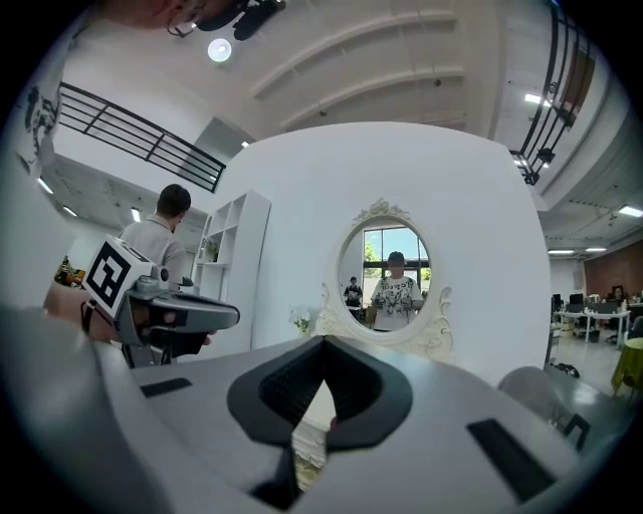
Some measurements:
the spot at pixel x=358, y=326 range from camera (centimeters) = 70
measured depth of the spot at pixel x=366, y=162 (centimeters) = 92
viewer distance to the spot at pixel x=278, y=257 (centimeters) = 115
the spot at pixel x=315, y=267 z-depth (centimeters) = 94
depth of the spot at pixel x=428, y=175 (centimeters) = 69
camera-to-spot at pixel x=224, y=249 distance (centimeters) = 125
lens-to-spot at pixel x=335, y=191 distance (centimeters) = 100
